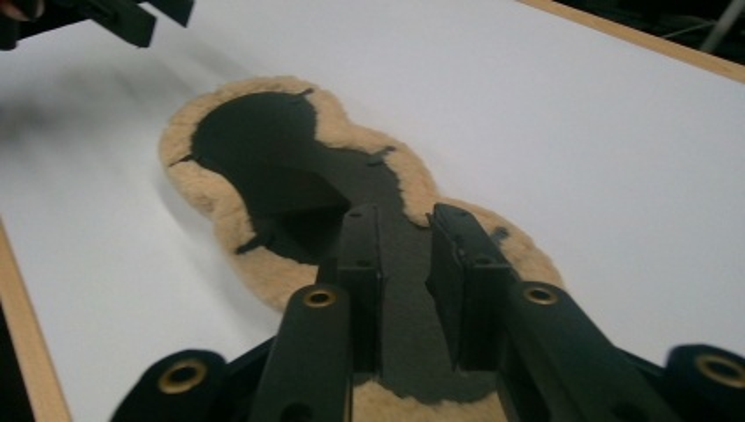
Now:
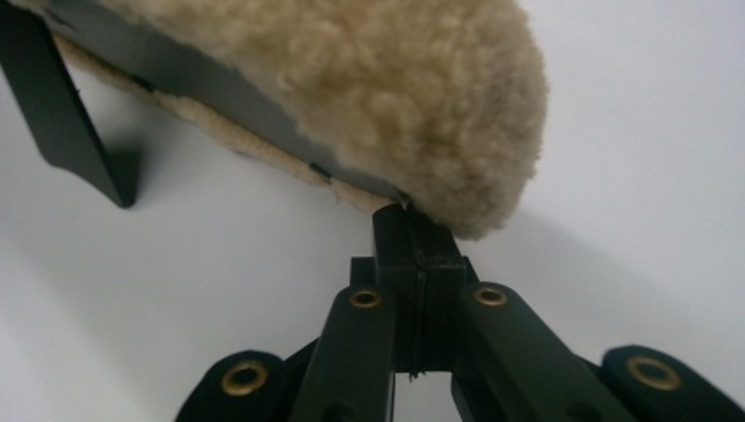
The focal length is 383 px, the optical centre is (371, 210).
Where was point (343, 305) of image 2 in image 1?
on the gripper
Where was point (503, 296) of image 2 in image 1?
on the gripper
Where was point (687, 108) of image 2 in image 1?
[686, 303]
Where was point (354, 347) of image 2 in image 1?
on the gripper
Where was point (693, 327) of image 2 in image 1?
out of view
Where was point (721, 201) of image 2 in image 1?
hidden
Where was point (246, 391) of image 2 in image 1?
on the gripper
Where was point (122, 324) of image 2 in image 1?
out of view
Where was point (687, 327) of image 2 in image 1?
out of view
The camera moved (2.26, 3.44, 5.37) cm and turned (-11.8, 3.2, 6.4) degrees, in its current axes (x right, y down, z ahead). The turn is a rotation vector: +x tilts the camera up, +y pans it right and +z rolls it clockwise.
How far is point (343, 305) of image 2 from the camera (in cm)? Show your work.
Same point in image 1: it moves with the camera, so can't triangulate
Depth ≈ 7.0 cm
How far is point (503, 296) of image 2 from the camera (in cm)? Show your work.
Same point in image 1: it moves with the camera, so can't triangulate
Depth ≈ 7.3 cm
